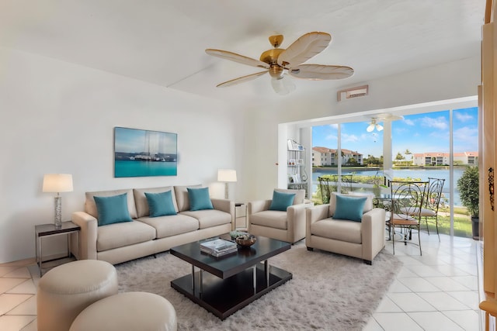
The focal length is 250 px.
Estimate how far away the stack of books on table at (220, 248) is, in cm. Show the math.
Edge pixels: (200, 251), (236, 243)
Physical span ≈ 37.5 cm
Span in the image = sqrt((236 - 200)^2 + (251 - 243)^2) = 37 px
Depth = focal length * physical span / span in the image = 250 * 37.5 / 37 = 253.4 cm
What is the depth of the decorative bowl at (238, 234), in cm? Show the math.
Edge pixels: (229, 235), (248, 233)
Physical span ≈ 22.1 cm
Span in the image = sqrt((248 - 229)^2 + (235 - 233)^2) = 19 px
Depth = focal length * physical span / span in the image = 250 * 22.1 / 19 = 290.8 cm
